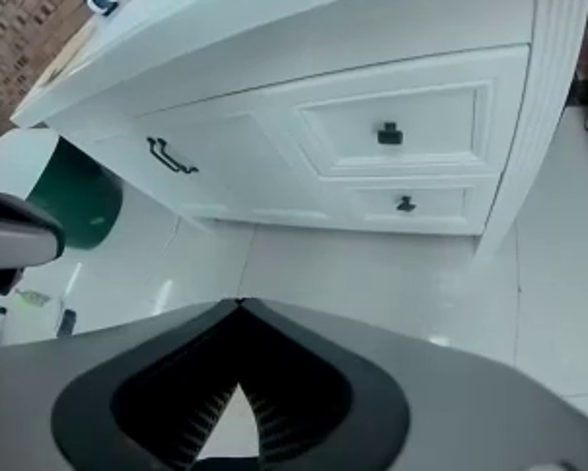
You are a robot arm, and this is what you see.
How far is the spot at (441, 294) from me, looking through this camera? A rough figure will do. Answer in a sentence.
Looking through the camera, the spot at (441, 294) is about 77 centimetres away.
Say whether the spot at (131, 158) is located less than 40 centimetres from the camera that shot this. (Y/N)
N
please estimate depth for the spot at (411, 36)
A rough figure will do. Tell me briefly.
The depth of the spot at (411, 36) is 23 centimetres.
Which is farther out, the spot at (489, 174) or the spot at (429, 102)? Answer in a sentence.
Of the spot at (489, 174) and the spot at (429, 102), the more distant from the viewpoint is the spot at (489, 174).
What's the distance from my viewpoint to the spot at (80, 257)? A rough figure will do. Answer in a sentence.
The z-distance from the camera to the spot at (80, 257) is 149 centimetres.
